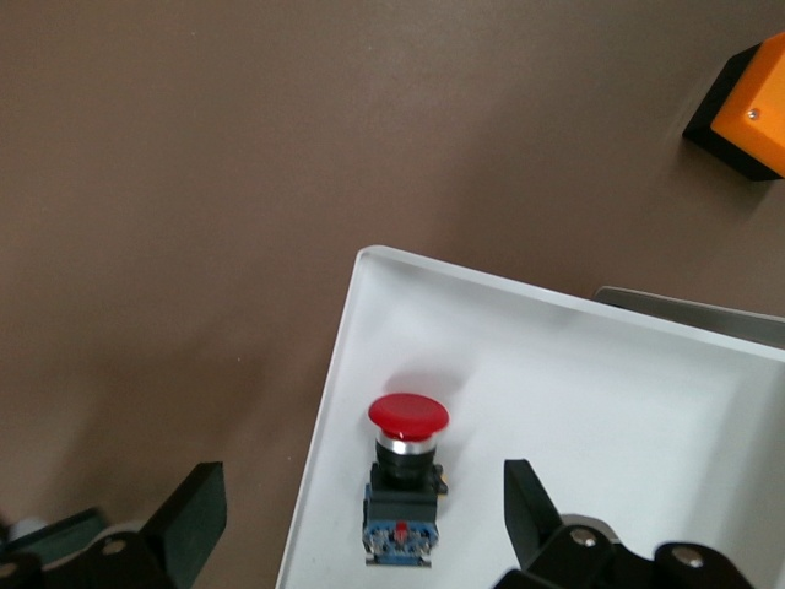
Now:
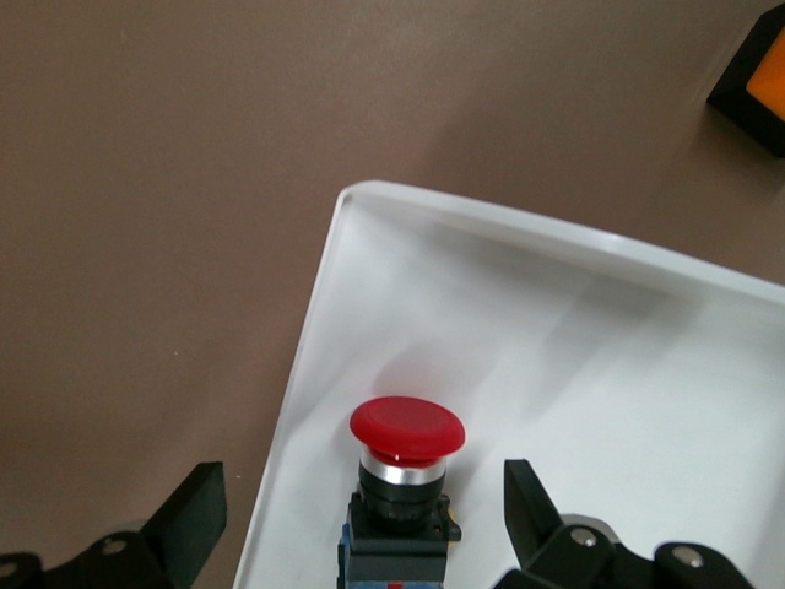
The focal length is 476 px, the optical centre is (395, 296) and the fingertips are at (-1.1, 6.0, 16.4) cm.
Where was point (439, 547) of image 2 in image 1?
[432, 498]
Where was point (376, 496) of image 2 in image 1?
[387, 462]
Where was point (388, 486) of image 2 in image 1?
[395, 455]
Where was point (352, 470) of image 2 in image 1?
[372, 446]
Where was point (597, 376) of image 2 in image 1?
[558, 377]
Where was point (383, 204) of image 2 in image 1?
[389, 258]
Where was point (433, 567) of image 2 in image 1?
[428, 512]
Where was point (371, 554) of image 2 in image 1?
[384, 502]
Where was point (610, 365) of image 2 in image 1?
[567, 369]
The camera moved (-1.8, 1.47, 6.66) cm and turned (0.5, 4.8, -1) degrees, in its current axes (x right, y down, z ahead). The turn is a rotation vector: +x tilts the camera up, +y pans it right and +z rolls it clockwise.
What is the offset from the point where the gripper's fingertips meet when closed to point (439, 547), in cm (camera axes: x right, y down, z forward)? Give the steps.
Same point in image 1: (432, 498)
Lens distortion: small
Without the rotation = (432, 498) rotated by (-0.5, -4.8, 1) degrees = (389, 503)
Shift in x = 389 - 439 = -50 px
Pixels from centre = 389 - 395 = -6 px
Depth = (focal length * move right - pixels from centre * move ahead) / shift = (476 * (-1.8) - (-6) * 6.66) / (-50) = (-856.8 - (-39.96)) / (-50) = -816.84 / (-50) = 16.3 cm
Right of the camera = (x - centre x) * depth / focal length = (439 - 395) * 16.3 / 476 = 1.5 cm
Down from the camera = (y - centre y) * depth / focal length = (547 - 296) * 16.3 / 476 = 8.6 cm
From the fingertips = (right, down, depth) - fingertips = (1.5, 8.6, 16.3) - (-1.1, 6.0, 16.4) = (2.6, 2.6, -0.1) cm
Between the fingers? no
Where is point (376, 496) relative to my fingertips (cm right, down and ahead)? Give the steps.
Same point in image 1: (387, 462)
Lens distortion: small
Without the rotation = (387, 462) rotated by (-0.5, -4.8, 1) degrees = (344, 467)
Shift in x = 344 - 376 = -32 px
Pixels from centre = 344 - 395 = -51 px
Depth = (focal length * move right - pixels from centre * move ahead) / shift = (476 * (-1.8) - (-51) * 6.66) / (-32) = (-856.8 - (-339.66)) / (-32) = -517.14 / (-32) = 16.2 cm
Right of the camera = (x - centre x) * depth / focal length = (376 - 395) * 16.2 / 476 = -0.6 cm
Down from the camera = (y - centre y) * depth / focal length = (496 - 296) * 16.2 / 476 = 6.8 cm
From the fingertips = (right, down, depth) - fingertips = (-0.6, 6.8, 16.2) - (-1.1, 6.0, 16.4) = (0.5, 0.8, -0.2) cm
Between the fingers? yes
